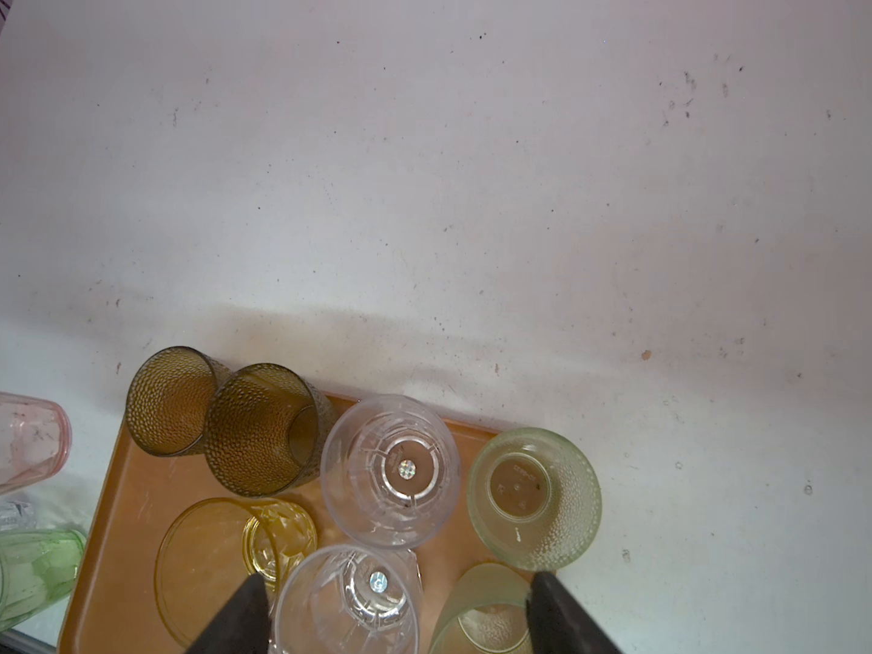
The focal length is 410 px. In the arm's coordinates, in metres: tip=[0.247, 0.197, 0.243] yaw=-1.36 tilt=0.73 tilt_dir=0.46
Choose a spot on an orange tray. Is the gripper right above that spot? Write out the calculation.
Orange tray: pixel (118, 648)
Spot straight below the gripper: (442, 517)
Error right in the image ≈ -0.284 m
Error up in the image ≈ -0.111 m
Image right, in the arm's axes = (cos(yaw), sin(yaw)) = (cos(-1.36), sin(-1.36)) = (0.209, -0.978)
Image up, in the arm's axes = (-sin(yaw), cos(yaw)) = (0.978, 0.209)
Move = error right · image right + error up · image up = -0.284 · (0.209, -0.978) + (-0.111) · (0.978, 0.209) = (-0.168, 0.255) m
Goal = tip + move = (0.247, 0.197) + (-0.168, 0.255) = (0.079, 0.452) m
Length of the move = √((-0.168)² + 0.255²) = 0.305 m
Lined up (within 0.02 m)? 0.305 ≥ 0.02, so no
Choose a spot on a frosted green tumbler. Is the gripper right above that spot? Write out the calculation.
Frosted green tumbler: pixel (0, 575)
Spot straight below the gripper: (442, 517)
Error right in the image ≈ -0.331 m
Error up in the image ≈ -0.045 m
Image right, in the arm's axes = (cos(yaw), sin(yaw)) = (cos(-1.36), sin(-1.36)) = (0.209, -0.978)
Image up, in the arm's axes = (-sin(yaw), cos(yaw)) = (0.978, 0.209)
Move = error right · image right + error up · image up = -0.331 · (0.209, -0.978) + (-0.045) · (0.978, 0.209) = (-0.113, 0.314) m
Goal = tip + move = (0.247, 0.197) + (-0.113, 0.314) = (0.134, 0.511) m
Length of the move = √((-0.113)² + 0.314²) = 0.334 m
Lined up (within 0.02 m)? 0.334 ≥ 0.02, so no
